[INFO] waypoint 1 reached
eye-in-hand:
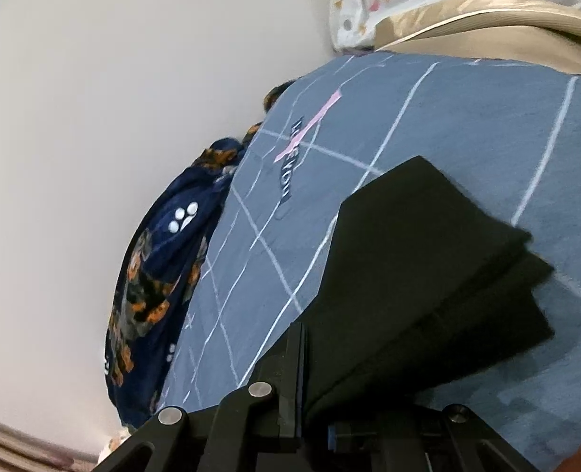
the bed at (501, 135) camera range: 5 inches.
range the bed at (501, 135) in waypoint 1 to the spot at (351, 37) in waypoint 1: 22 inches.
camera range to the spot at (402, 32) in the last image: 14 inches.
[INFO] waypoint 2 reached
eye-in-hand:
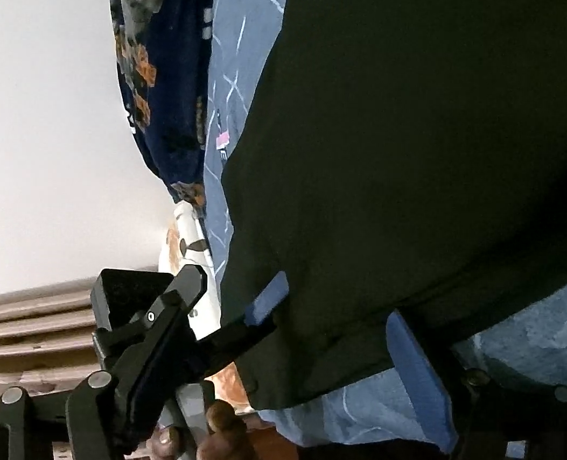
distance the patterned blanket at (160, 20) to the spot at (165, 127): 8 inches.
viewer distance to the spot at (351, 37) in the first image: 21 inches.
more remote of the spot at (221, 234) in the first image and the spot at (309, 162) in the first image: The spot at (221, 234) in the first image.
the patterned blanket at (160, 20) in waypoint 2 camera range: 14 inches.
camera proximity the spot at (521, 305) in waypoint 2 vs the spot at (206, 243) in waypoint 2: The spot at (521, 305) in waypoint 2.
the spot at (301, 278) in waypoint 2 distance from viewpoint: 8 inches.
